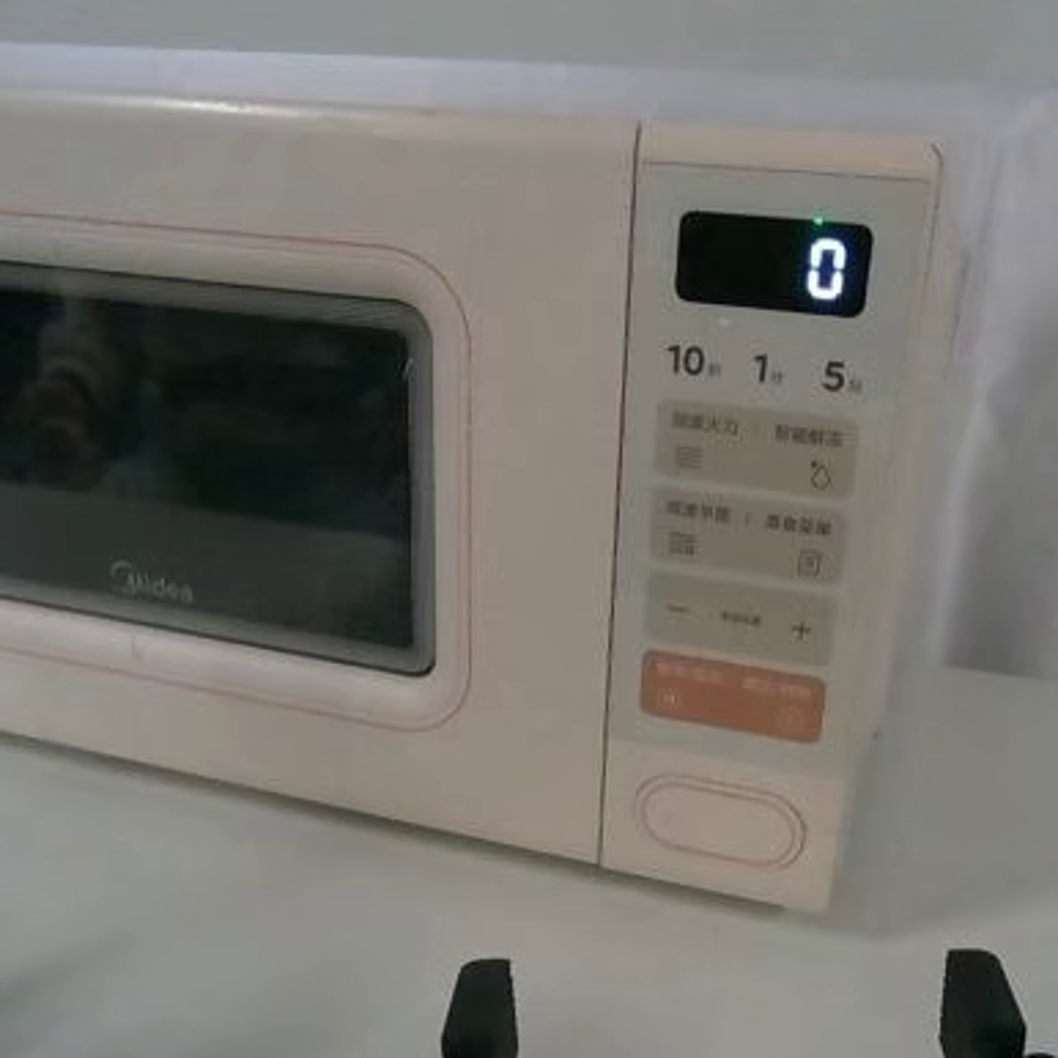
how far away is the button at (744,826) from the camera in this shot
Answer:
Around 35.5 cm.
